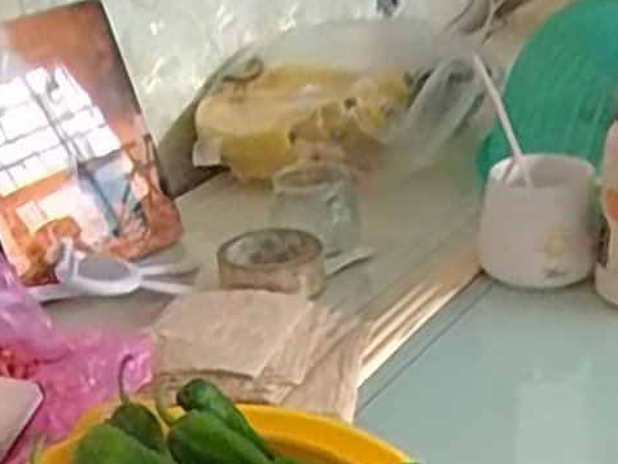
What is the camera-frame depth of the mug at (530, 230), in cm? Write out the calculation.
Edges: (537, 153), (537, 289)
Real span across the line of sight ≈ 10.7 cm
Span in the image = 289 - 153 = 136 px
Focal length ≈ 1010 px
Distance from the camera = focal length × real span / span in the image = 1010 × 10.7 / 136 = 79.5 cm
